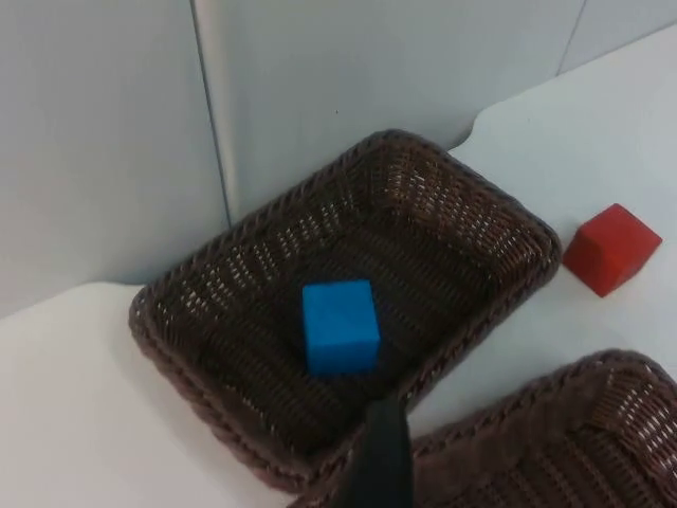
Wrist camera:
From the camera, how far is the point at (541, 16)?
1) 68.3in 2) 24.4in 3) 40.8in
2) 24.4in
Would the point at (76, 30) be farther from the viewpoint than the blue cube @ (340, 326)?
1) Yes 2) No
2) No
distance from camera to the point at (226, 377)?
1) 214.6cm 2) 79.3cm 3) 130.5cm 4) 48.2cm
4) 48.2cm
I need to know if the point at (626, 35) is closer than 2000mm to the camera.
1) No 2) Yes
2) Yes
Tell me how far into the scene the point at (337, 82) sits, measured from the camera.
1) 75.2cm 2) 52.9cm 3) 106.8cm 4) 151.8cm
2) 52.9cm
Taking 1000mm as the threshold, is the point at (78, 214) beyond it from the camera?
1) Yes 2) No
2) No
